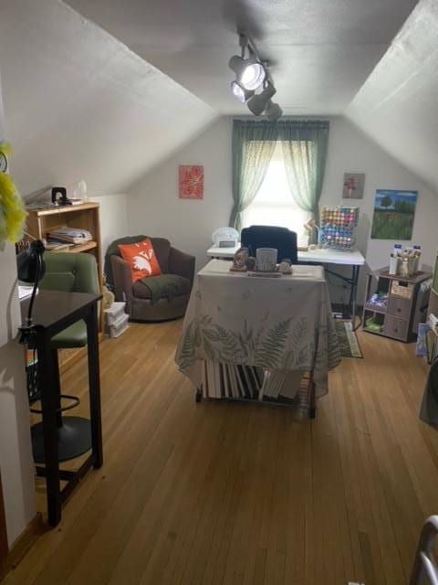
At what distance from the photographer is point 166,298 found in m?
4.52

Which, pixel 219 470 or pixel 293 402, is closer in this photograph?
pixel 219 470

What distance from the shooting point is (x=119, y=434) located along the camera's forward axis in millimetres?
2566

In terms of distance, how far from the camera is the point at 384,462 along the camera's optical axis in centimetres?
238

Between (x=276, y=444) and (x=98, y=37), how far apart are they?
7.70 ft

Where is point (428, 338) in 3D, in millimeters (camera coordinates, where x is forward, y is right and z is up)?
(3762, 1824, -401)

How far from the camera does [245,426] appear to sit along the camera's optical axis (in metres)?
2.71

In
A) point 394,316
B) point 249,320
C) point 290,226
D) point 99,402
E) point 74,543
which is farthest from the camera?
point 290,226

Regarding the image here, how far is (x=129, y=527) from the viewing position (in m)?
1.90

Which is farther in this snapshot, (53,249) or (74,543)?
(53,249)

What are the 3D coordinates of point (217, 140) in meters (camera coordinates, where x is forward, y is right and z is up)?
(5.09, -0.02, 1.79)

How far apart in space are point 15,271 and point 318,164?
396cm

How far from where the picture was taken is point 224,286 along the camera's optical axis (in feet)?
8.77

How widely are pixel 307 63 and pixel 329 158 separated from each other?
2.37 meters

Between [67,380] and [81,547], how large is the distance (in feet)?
5.08

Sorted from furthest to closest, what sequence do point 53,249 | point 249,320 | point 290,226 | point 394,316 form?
point 290,226 → point 394,316 → point 53,249 → point 249,320

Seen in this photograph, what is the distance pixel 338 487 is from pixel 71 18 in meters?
2.50

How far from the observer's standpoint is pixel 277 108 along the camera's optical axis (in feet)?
11.1

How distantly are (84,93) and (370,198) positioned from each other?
3.41 m

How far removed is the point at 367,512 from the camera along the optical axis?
6.68ft

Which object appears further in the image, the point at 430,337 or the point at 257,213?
the point at 257,213

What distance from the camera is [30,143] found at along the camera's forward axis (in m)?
2.66

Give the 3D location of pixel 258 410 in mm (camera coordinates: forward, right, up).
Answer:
(2898, 266, -793)
